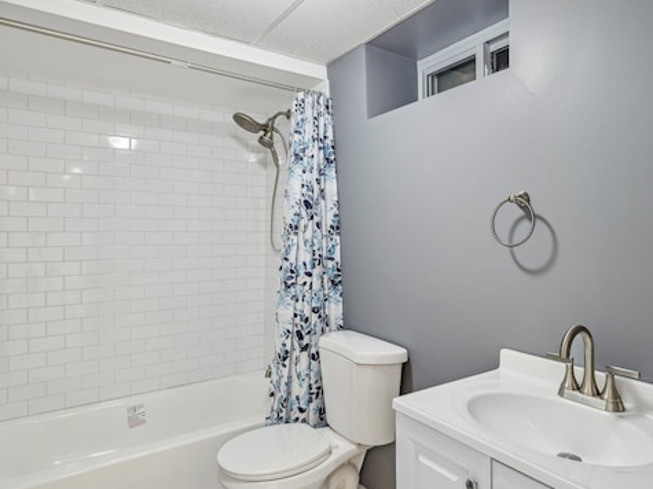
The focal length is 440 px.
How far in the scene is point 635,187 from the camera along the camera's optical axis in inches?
45.2

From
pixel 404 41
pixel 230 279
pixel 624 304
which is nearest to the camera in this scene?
pixel 624 304

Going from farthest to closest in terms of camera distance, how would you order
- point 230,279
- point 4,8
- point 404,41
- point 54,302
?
point 230,279 > point 54,302 > point 404,41 > point 4,8

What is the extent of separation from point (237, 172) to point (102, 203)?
2.74 feet

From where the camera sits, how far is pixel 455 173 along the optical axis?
169cm

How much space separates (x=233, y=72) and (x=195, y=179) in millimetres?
842

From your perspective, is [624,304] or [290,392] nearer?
[624,304]

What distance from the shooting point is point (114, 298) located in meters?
2.67

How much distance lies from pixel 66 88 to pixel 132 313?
1316mm

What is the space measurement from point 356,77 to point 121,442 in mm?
2377

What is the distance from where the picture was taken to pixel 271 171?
312 centimetres

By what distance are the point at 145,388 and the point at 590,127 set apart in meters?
2.69

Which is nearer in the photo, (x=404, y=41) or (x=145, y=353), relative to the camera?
(x=404, y=41)

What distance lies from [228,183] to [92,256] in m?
0.92

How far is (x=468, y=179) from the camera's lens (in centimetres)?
164

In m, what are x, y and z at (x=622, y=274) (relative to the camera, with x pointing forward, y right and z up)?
(1.18, 0.83, -0.08)

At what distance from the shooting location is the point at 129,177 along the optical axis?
106 inches

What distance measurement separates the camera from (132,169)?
271 centimetres

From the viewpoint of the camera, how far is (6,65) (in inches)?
91.8

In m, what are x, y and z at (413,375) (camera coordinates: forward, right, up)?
(1.92, 0.38, -0.58)

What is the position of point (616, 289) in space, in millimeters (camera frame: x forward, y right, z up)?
(1195, 827, -127)

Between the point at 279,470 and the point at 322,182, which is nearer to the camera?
the point at 279,470

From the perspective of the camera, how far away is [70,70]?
2.38 m
